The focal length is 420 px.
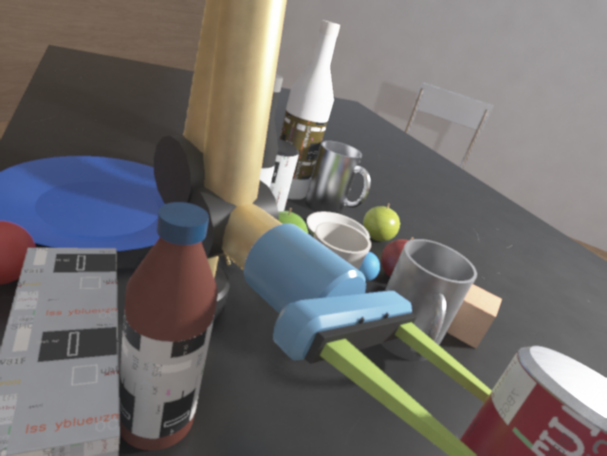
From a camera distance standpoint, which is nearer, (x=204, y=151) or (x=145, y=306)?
(x=145, y=306)

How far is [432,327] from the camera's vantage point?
42.1 centimetres

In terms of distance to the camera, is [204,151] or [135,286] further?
[204,151]

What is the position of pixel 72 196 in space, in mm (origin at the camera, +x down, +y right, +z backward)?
(-45, -327, -595)

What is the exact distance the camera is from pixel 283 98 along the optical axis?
150.4 centimetres

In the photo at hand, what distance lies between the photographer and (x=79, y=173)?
2.116 ft

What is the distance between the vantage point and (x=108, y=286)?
1.157 feet

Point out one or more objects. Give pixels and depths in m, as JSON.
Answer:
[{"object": "mug", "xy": [335, 179], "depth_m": 0.727}, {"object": "plate", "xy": [82, 201], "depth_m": 0.589}, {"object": "bottle", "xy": [166, 332], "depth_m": 0.265}]

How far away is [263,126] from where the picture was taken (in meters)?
0.347

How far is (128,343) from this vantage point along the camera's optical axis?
0.280 m

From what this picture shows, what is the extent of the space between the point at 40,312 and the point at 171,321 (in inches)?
4.85

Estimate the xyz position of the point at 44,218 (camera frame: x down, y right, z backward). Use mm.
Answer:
(-11, -329, -533)

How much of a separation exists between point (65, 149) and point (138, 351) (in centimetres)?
58.1

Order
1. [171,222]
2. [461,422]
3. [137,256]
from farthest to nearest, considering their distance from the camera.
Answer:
1. [137,256]
2. [461,422]
3. [171,222]

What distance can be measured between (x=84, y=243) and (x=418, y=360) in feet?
1.357

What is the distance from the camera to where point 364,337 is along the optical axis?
0.920 feet

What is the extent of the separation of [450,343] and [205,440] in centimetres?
32.8

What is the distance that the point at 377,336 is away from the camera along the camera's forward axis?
29.7 cm
